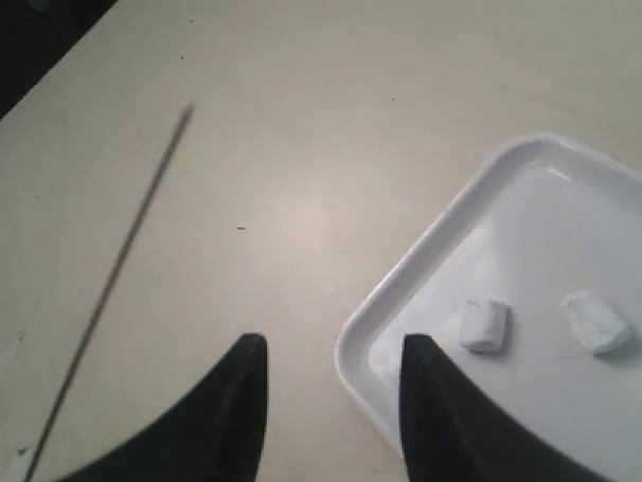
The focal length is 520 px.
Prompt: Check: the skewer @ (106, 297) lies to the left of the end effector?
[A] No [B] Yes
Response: B

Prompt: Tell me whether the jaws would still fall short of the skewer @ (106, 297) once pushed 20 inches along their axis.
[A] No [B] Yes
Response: A

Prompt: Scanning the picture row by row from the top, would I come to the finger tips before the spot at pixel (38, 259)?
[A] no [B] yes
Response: A

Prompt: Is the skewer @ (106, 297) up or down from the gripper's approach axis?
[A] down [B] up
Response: A

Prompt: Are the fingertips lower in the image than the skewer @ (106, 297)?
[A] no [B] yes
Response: B

